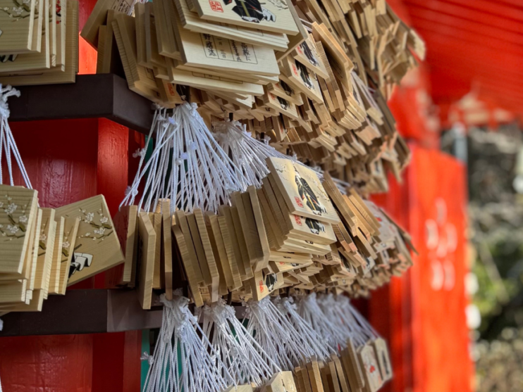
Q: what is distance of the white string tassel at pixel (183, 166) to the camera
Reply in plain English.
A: Approximately 1.33 meters.
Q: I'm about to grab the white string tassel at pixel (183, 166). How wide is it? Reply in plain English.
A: Probably around 0.12 meters.
